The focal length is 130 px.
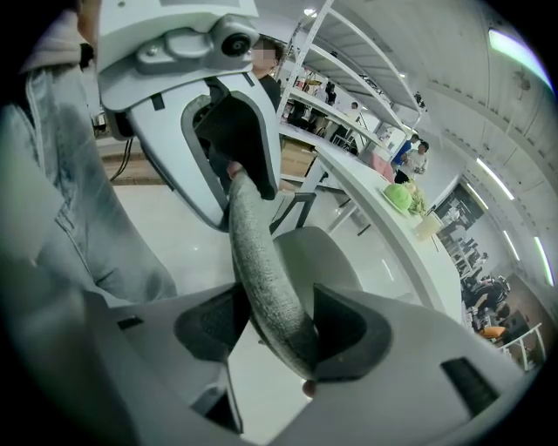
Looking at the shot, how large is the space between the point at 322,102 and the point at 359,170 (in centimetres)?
96.5

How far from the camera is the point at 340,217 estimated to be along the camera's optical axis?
1.053m

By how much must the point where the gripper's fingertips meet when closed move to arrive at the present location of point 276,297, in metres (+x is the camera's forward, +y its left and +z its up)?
(-0.033, -0.005, 0.005)

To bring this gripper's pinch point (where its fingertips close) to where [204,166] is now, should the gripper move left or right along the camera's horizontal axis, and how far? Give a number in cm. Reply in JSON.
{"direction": "left", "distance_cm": 4.3}

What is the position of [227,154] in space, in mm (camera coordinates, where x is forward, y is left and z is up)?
(134, 60, 73)

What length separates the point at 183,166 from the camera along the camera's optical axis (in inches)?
2.57

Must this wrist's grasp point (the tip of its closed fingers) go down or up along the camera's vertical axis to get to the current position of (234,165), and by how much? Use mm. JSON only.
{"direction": "up", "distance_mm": 107}

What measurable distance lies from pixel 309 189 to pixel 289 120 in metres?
2.542

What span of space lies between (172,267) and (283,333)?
0.955 m

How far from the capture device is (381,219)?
0.992ft

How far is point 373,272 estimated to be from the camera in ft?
3.985

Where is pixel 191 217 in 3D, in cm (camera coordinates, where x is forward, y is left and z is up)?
(94.1, 72.0, 1.4)

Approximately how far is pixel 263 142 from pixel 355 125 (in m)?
1.729

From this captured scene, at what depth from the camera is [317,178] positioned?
61.8 cm

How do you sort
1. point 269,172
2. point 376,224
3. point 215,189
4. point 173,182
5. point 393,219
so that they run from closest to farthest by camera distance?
point 173,182 → point 215,189 → point 269,172 → point 393,219 → point 376,224

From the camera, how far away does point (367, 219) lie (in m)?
0.365

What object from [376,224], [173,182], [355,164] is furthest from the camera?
[355,164]

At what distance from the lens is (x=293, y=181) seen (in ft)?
5.425

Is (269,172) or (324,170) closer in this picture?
(269,172)

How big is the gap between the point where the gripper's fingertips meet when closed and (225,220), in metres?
0.063

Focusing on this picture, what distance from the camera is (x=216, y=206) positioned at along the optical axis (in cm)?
8.8

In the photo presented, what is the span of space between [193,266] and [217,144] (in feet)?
2.839

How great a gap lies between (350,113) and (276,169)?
1784mm

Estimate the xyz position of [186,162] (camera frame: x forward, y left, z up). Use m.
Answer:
(0.066, 0.057, 0.035)

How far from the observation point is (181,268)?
0.693m

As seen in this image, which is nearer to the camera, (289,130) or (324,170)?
(324,170)

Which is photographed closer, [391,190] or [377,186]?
[391,190]
